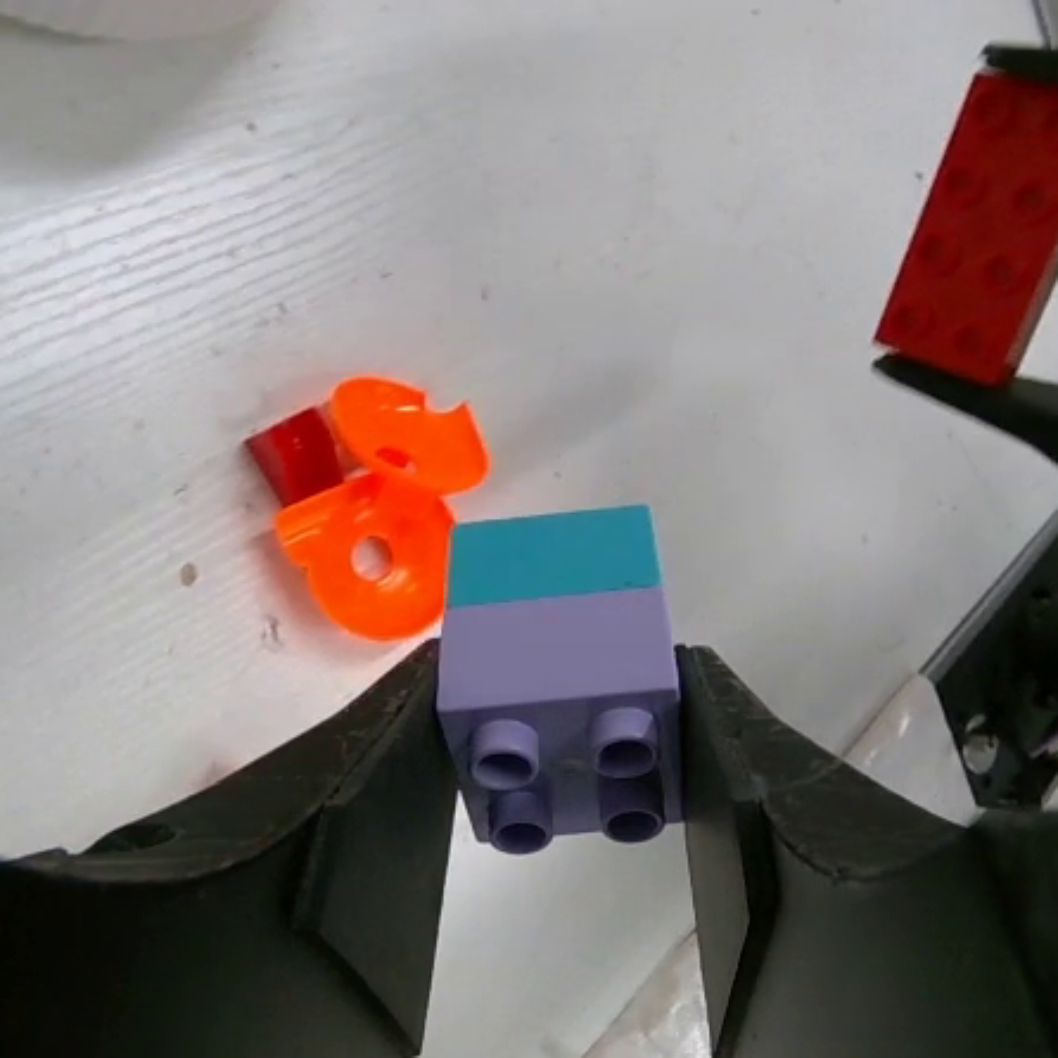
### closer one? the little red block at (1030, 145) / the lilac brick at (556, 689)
The lilac brick sits closer.

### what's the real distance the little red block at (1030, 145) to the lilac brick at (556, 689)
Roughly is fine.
Roughly 16cm in a straight line.

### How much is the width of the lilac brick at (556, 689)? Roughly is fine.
Somewhere near 3cm.

